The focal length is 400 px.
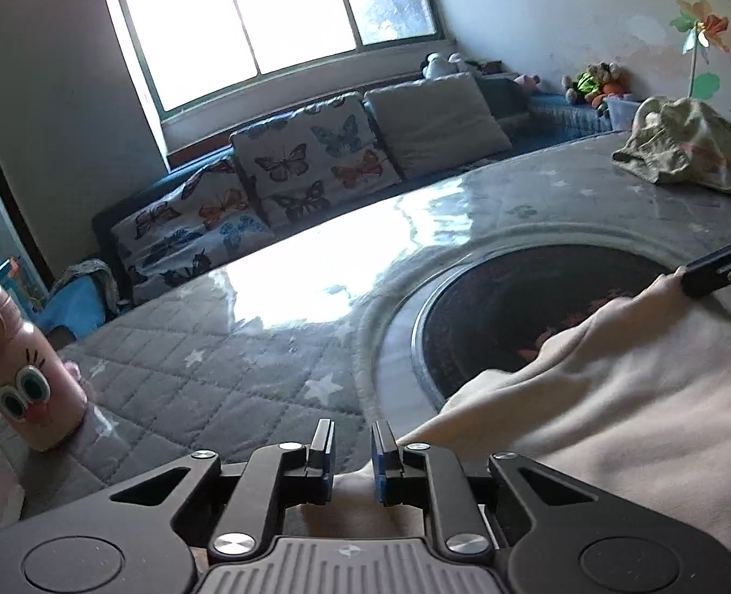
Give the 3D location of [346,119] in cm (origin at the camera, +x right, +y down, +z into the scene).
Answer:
(-8.0, -80.3, 167.2)

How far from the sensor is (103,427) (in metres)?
0.273

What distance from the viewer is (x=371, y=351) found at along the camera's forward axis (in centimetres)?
28.0

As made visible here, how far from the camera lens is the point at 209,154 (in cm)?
174.1

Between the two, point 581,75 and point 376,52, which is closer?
point 581,75

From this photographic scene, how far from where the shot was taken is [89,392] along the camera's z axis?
32.7cm

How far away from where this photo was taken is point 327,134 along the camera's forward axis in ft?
5.429

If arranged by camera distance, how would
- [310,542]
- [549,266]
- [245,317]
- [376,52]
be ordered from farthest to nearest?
1. [376,52]
2. [245,317]
3. [549,266]
4. [310,542]

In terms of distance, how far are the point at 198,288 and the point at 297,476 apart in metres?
0.415

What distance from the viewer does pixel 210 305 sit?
40.9 centimetres

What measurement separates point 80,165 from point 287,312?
1820mm

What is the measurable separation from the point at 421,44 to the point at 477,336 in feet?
9.557

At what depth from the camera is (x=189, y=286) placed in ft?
1.557

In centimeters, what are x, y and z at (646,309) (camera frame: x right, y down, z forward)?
(17.3, 0.4, 20.1)

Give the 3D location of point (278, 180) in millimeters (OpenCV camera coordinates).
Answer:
(-368, -506, 1640)

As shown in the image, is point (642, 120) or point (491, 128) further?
point (491, 128)

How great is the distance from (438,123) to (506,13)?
3.612ft

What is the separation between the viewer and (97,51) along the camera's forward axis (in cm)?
128.6

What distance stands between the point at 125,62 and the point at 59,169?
59.4 cm

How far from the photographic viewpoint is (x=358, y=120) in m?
1.695

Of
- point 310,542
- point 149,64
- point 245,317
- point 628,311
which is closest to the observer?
point 310,542

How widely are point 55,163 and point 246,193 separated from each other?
1.009m
